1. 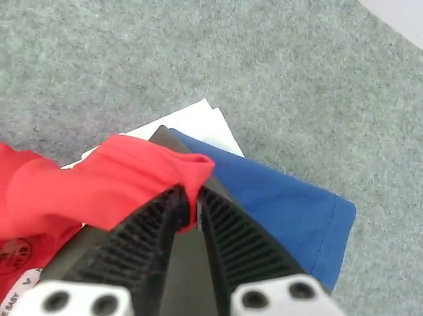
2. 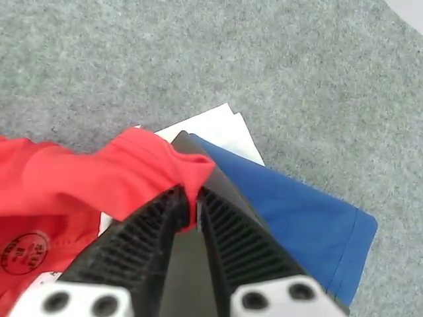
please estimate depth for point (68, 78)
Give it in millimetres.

201 mm

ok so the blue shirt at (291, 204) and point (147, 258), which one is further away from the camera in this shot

The blue shirt at (291, 204)

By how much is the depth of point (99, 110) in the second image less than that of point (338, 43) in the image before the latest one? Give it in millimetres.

83 mm

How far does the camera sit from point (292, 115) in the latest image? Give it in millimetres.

255 mm

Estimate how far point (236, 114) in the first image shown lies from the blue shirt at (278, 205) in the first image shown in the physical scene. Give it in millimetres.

82 mm

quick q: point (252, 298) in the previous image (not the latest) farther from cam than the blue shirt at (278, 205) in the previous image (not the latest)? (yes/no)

No

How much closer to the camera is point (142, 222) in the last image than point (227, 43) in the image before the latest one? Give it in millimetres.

148 mm

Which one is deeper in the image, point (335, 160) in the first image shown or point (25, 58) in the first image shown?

Point (335, 160) in the first image shown

